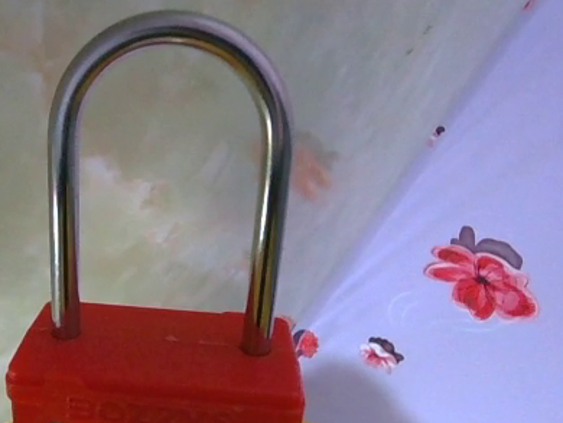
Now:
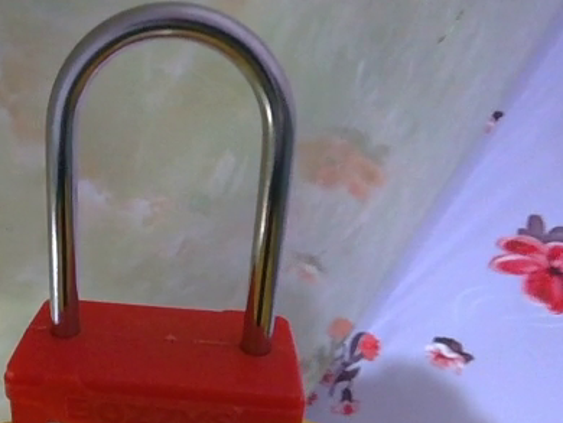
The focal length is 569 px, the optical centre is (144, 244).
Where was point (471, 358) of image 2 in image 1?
[401, 358]
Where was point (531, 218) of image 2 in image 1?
[464, 229]
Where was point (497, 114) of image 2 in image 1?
[439, 129]
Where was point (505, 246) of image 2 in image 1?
[439, 254]
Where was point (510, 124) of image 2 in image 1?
[450, 140]
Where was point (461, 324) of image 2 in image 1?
[394, 325]
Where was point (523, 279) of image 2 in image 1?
[452, 286]
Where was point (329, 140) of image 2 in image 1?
[307, 139]
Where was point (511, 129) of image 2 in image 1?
[451, 144]
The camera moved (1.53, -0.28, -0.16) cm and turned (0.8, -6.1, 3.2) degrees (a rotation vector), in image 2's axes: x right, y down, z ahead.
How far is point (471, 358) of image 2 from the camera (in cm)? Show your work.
Match in image 1: (401, 358)
Lens distortion: small
With the camera's turn undone = (401, 358) rotated by (-0.8, 6.1, -3.2) degrees = (486, 356)
Shift in x = 486 - 471 = 15 px
Pixels from centre = 486 - 144 = 342 px
Depth = (focal length · move right - pixels from centre · move ahead) / shift = (569 · 1.53 - 342 · (-0.16)) / 15 = (870.57 - (-54.72)) / 15 = 925.29 / 15 = 61.7 cm
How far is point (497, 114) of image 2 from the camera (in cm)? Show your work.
Match in image 1: (439, 129)
Lens distortion: small
With the camera's turn undone = (439, 129) rotated by (-0.8, 6.1, -3.2) degrees = (512, 111)
Shift in x = 512 - 497 = 15 px
Pixels from centre = 512 - 144 = 368 px
Depth = (focal length · move right - pixels from centre · move ahead) / shift = (569 · 1.53 - 368 · (-0.16)) / 15 = (870.57 - (-58.88)) / 15 = 929.45 / 15 = 62.0 cm
